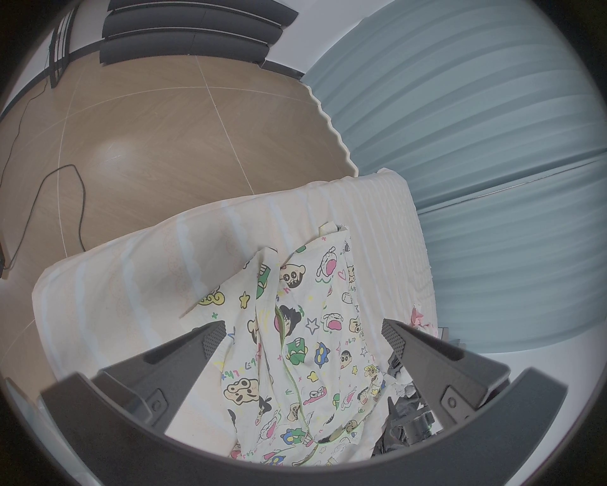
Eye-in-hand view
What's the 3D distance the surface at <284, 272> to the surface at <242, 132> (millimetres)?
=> 857 mm
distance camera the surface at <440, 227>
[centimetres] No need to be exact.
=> 104 cm
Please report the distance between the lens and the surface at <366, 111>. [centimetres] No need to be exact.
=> 108 cm
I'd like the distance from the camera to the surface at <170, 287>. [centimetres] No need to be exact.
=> 16 cm
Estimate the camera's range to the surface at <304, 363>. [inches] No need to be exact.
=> 9 in
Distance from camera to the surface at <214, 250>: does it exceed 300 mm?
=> No
